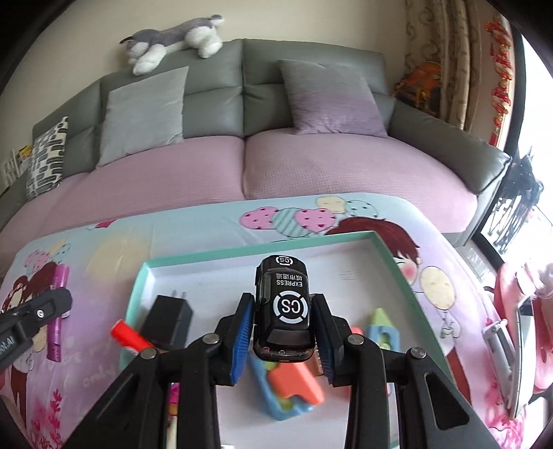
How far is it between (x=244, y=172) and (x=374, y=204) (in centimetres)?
34.3

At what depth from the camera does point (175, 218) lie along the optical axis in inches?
12.99

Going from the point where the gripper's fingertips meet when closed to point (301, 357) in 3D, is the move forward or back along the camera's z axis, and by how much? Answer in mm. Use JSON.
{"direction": "back", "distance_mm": 30}

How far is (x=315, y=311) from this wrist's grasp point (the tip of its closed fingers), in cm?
3.3

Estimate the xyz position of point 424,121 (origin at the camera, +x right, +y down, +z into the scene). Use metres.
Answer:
(0.682, -0.578, 0.704)

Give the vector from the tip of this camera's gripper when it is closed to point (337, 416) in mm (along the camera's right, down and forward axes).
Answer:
(47, 110, 2)

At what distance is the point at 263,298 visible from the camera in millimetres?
108

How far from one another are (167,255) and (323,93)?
0.78m

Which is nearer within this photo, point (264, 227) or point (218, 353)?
point (218, 353)

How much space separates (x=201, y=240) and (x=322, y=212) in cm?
19.0

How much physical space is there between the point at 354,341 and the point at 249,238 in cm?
23.1

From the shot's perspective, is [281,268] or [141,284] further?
[141,284]

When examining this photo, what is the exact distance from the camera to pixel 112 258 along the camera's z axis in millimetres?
257

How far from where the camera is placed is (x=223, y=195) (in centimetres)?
42.8

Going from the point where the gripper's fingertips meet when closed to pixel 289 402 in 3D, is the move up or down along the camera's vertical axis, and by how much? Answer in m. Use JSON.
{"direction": "down", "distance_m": 0.086}

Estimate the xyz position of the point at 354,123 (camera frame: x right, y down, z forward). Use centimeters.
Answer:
(28.8, -46.6, 69.5)

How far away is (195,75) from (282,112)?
0.45m

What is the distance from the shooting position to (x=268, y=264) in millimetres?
127

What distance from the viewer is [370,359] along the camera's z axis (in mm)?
64

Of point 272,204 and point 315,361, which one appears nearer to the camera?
point 315,361

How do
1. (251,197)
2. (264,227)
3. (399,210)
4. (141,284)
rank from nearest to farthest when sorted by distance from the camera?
(141,284) → (264,227) → (399,210) → (251,197)

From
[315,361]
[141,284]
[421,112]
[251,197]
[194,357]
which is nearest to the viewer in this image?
[194,357]

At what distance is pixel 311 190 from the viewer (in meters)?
0.43

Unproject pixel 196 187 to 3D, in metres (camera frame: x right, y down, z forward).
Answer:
(-0.186, -0.124, 0.432)

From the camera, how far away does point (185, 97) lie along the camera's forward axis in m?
0.69

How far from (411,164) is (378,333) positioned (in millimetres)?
585

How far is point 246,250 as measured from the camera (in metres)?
0.24
